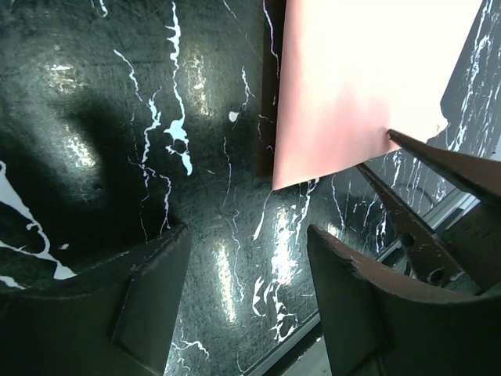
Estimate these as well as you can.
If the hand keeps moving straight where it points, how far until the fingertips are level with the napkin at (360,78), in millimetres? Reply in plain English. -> 94mm forward.
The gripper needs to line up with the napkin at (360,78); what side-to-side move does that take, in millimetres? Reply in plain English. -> Estimate: 69mm to the right.
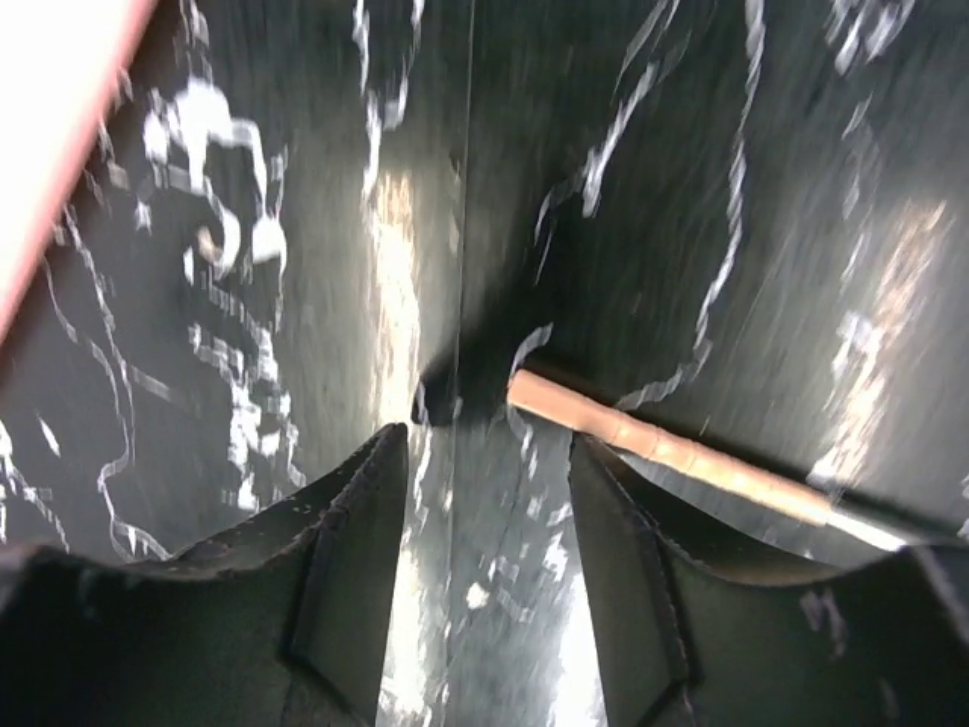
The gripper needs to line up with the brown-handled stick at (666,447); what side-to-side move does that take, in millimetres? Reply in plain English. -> Estimate: 45mm to the right.
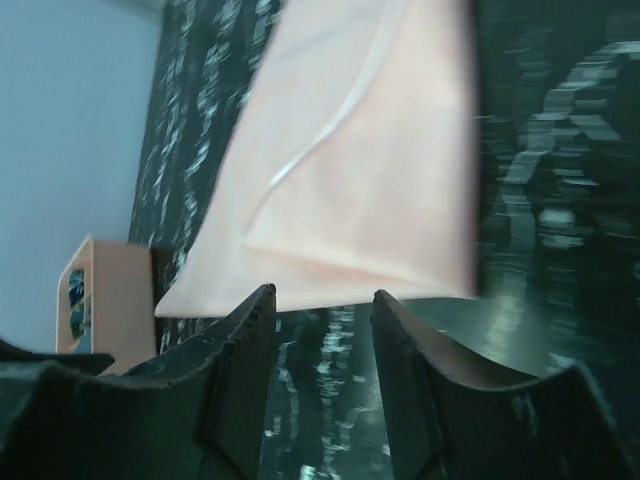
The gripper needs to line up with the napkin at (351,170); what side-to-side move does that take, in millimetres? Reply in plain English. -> Estimate: 22mm to the right.
